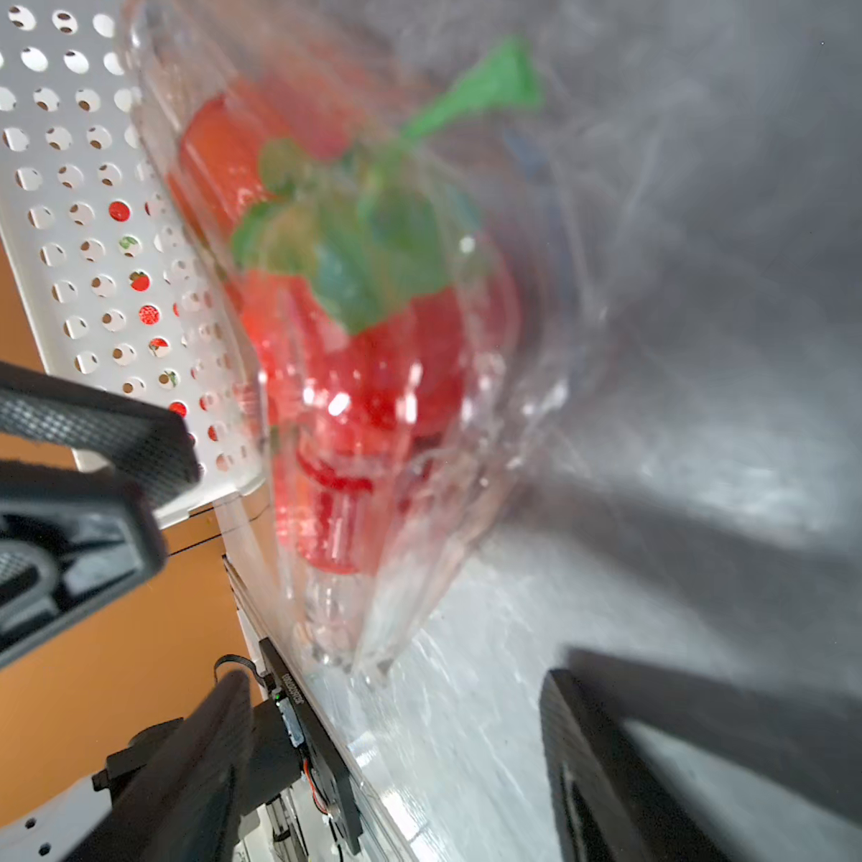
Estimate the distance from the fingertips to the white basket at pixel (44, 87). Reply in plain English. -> The gap is 25.6 centimeters.
